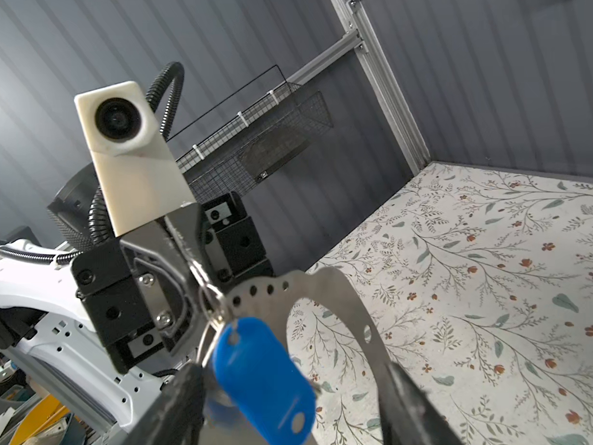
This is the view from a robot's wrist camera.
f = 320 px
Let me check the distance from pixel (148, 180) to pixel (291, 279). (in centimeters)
11.0 centimeters.

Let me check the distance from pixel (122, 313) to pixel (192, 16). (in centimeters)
69.8 centimeters.

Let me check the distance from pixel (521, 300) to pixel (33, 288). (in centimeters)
60.5 centimeters.

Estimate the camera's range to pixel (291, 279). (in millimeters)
128 millimeters.

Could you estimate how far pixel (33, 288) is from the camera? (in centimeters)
35.3 centimeters.

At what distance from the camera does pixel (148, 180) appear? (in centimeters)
18.4 centimeters.

